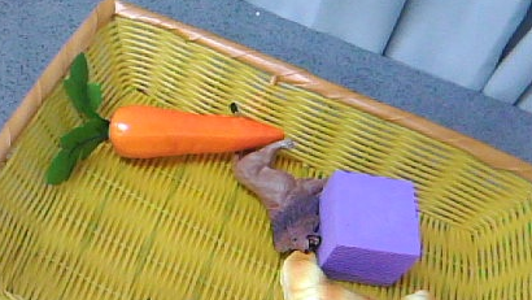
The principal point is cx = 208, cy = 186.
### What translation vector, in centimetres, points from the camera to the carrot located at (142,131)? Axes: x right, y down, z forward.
[-5.0, -4.1, 47.3]

